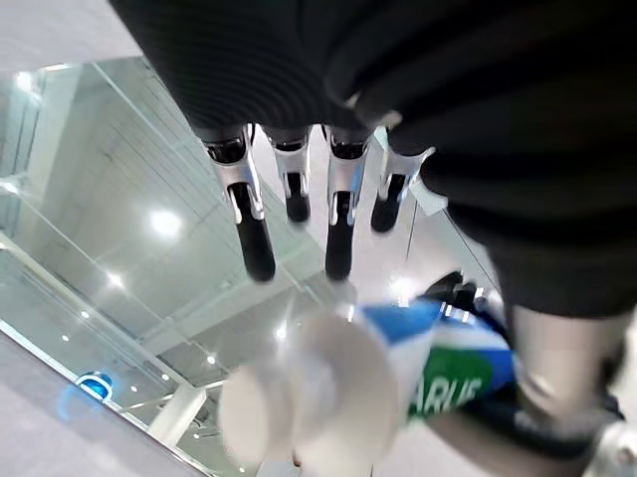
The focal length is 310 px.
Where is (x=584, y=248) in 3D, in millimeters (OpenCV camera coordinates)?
(57, -2, 68)

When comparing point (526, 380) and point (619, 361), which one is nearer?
point (619, 361)

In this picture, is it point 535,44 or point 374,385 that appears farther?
point 374,385

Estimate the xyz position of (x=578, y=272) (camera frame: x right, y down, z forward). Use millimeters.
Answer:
(58, 3, 71)

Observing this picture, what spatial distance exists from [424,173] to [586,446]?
0.552 ft

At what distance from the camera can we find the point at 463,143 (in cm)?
6.3

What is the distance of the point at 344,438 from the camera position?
7.7 centimetres

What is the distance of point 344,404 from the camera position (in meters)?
0.079

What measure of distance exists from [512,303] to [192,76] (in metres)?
0.105

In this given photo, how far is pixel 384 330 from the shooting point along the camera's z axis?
0.108 meters

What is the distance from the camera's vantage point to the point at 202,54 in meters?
0.063

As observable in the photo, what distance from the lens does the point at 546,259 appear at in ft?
0.234

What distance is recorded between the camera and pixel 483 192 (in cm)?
7.3

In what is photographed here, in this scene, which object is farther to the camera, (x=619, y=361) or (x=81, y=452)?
(x=81, y=452)

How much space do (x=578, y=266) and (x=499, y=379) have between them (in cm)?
11.7

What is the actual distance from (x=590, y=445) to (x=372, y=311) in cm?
14.0

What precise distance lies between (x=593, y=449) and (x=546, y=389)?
67 mm

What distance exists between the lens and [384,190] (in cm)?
14.4

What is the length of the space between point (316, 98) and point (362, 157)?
38 mm

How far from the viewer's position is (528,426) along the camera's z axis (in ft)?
0.501

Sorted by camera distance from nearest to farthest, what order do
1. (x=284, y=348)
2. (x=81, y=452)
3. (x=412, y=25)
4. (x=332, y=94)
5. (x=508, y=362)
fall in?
(x=412, y=25), (x=332, y=94), (x=284, y=348), (x=508, y=362), (x=81, y=452)

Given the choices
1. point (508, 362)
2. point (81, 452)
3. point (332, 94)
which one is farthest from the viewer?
point (81, 452)

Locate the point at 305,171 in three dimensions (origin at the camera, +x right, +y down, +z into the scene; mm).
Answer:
(-11, -47, 167)
